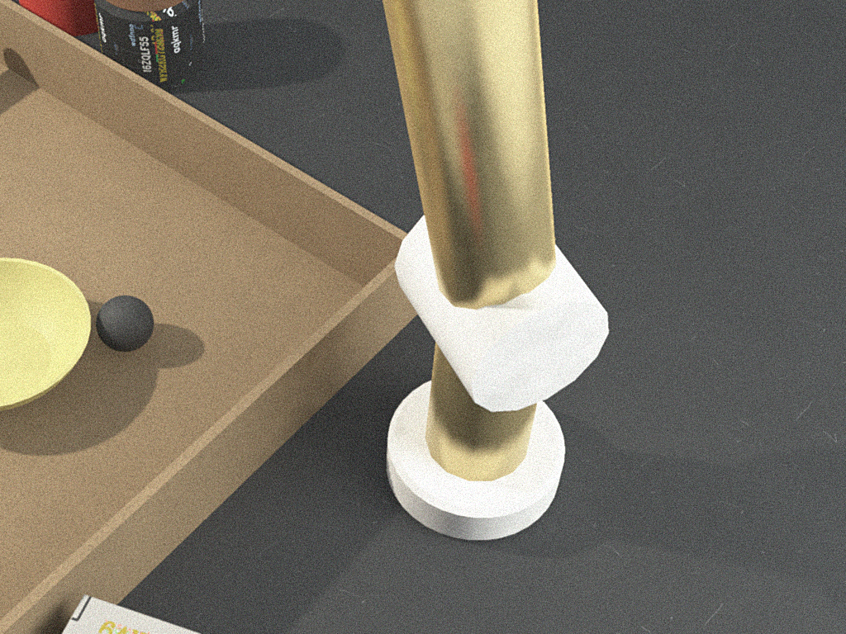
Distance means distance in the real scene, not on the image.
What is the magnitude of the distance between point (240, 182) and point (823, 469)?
1.557 feet

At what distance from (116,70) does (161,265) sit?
160mm

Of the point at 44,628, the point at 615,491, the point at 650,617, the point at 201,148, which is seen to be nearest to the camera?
the point at 44,628

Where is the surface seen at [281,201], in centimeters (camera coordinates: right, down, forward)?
(-10.6, -8.7, 102.7)

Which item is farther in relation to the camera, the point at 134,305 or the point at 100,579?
the point at 134,305

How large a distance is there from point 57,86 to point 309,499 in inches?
17.47

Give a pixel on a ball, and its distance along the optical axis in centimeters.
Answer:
(125,323), 94.5 centimeters

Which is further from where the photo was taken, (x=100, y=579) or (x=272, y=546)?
(x=272, y=546)

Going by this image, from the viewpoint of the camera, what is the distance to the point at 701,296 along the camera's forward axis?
1047 millimetres

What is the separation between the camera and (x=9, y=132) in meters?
1.112

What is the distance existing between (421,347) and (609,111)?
316 mm

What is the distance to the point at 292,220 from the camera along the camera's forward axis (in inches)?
40.68

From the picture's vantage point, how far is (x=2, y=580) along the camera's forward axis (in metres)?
0.850

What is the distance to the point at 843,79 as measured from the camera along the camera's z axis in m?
1.230

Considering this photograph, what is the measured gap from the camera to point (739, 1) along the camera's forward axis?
1297 mm

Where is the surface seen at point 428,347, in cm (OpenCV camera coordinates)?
(0.4, 2.2, 99.7)

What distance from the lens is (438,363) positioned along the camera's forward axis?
2.721 feet

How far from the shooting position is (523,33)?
23.72 inches
